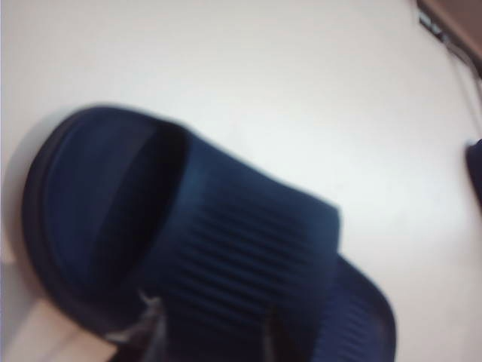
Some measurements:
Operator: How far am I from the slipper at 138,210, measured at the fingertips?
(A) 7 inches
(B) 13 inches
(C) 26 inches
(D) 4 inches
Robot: D
